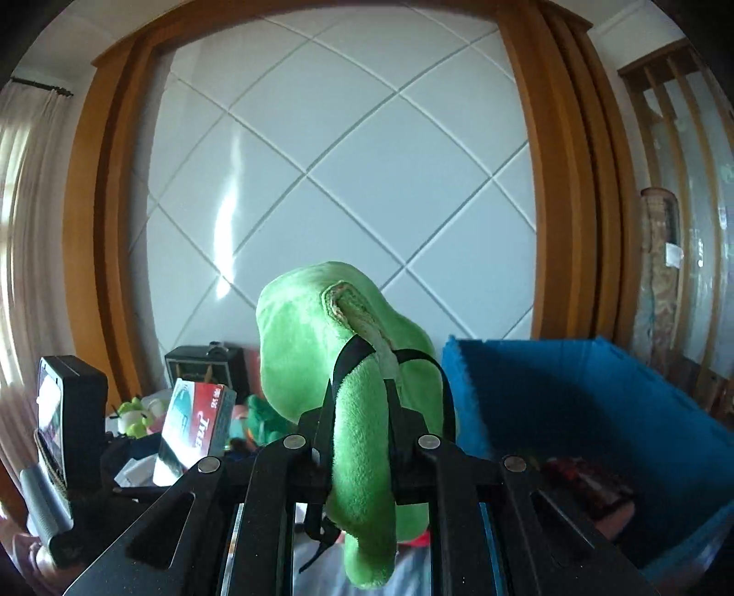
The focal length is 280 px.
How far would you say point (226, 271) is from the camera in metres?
0.808

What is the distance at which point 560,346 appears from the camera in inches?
21.98

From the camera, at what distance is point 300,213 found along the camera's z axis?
2.497ft

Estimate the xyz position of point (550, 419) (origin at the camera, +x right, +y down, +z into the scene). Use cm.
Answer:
(50.9, 28.9, 60.1)

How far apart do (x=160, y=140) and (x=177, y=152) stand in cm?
12.8

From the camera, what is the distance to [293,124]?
690mm

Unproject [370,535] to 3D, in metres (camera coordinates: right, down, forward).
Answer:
(0.003, 0.065, 0.064)

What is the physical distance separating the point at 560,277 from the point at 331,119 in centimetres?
87.9

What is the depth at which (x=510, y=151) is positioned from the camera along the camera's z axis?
717 millimetres

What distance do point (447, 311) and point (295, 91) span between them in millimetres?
853

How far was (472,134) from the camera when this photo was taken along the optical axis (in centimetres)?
71.9

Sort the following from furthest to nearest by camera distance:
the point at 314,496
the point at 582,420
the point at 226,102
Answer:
1. the point at 226,102
2. the point at 582,420
3. the point at 314,496

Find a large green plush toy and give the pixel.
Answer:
[330, 344]

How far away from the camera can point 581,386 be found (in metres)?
0.537

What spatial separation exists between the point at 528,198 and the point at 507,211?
101 mm

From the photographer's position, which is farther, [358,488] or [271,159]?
[271,159]

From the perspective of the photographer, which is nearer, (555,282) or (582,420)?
(582,420)

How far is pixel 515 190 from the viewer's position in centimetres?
74.2
